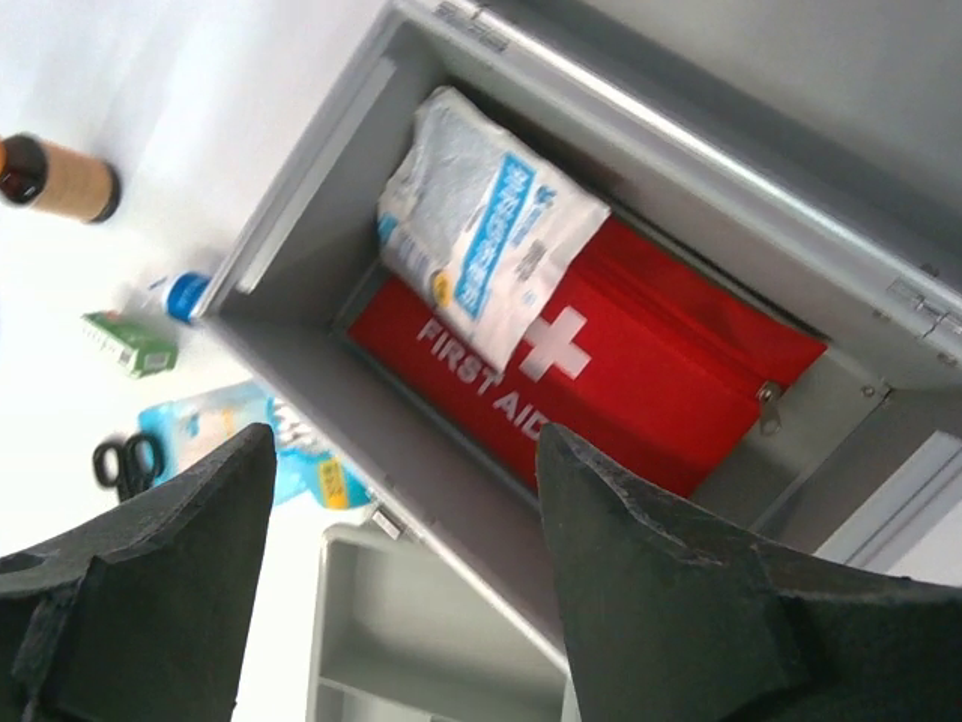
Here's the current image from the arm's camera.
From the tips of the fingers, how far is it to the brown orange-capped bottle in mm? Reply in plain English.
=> Roughly 358 mm.
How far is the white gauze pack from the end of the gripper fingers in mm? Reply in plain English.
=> Something like 163 mm.
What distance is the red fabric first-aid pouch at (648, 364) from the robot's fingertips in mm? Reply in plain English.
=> approx 174 mm
